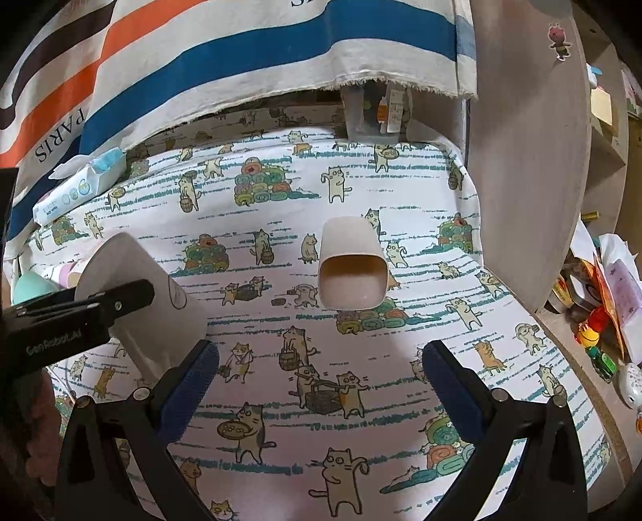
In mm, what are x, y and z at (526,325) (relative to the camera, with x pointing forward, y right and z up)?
(203, 235, -62)

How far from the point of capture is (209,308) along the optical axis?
0.266 meters

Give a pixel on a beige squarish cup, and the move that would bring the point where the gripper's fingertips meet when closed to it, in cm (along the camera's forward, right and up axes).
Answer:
(353, 264), offset (17.4, 3.9, 4.4)

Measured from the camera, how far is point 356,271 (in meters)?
0.300

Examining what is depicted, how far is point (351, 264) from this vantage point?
304mm

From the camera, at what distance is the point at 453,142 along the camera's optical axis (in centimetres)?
31.1

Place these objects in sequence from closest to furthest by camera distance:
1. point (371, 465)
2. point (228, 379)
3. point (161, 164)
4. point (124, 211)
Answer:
1. point (371, 465)
2. point (228, 379)
3. point (124, 211)
4. point (161, 164)

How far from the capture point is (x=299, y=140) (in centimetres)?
33.7

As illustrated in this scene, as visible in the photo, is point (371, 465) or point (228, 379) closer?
point (371, 465)

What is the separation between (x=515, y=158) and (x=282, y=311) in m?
0.340

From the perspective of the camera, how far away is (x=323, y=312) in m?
0.257

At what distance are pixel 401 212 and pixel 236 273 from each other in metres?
0.251

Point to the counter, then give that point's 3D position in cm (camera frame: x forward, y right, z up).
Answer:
(281,224), at (33.3, -5.5, 6.4)

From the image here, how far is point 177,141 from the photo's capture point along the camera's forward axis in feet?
1.188

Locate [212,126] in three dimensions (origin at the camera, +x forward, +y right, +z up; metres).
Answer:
(0.362, -0.198, 0.265)

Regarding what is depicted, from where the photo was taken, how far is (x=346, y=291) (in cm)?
27.9

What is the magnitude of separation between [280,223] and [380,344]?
0.208 m

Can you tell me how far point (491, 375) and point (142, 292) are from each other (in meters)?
0.287

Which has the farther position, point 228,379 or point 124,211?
point 124,211
